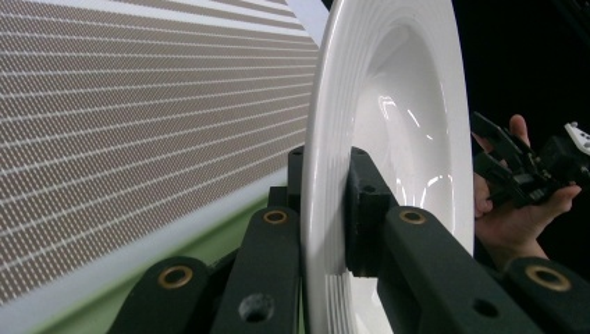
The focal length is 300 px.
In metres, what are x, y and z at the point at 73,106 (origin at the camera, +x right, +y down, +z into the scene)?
(-0.120, -0.033, 0.162)

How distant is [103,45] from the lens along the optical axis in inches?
7.63

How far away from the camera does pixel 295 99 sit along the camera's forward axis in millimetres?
324

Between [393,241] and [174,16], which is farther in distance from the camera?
[174,16]

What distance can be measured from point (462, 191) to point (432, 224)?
0.155 metres

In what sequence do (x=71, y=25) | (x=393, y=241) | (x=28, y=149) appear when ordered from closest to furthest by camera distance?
(x=393, y=241) < (x=28, y=149) < (x=71, y=25)

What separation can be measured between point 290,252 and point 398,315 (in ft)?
0.098

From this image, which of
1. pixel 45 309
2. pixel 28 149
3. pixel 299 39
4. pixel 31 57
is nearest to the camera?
pixel 45 309

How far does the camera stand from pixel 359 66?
0.301 feet

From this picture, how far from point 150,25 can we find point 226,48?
7.0 centimetres

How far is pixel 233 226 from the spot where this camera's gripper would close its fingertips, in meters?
0.102

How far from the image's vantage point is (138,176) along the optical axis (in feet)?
0.553

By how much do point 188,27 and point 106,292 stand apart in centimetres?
21.8

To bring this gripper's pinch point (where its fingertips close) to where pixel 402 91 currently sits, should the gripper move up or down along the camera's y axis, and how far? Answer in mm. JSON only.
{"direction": "up", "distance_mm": 47}

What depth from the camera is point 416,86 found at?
180 millimetres

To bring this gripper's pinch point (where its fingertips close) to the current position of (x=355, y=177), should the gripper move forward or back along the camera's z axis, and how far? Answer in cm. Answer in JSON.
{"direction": "back", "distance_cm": 2.7}

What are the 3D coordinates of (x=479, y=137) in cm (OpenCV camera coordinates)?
(25.2, -4.1, 41.0)

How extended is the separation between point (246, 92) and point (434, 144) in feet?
0.536

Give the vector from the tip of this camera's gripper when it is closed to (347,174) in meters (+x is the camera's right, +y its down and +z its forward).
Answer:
(0.005, 0.000, -0.023)

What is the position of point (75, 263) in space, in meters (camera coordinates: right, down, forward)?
(-0.096, 0.042, 0.131)

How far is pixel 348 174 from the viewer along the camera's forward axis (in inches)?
3.51

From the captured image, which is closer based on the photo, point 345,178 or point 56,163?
point 345,178

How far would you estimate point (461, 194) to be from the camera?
20.2cm

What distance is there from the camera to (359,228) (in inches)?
3.11

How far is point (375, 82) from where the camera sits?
0.168 metres

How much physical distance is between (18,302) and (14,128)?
0.078 meters
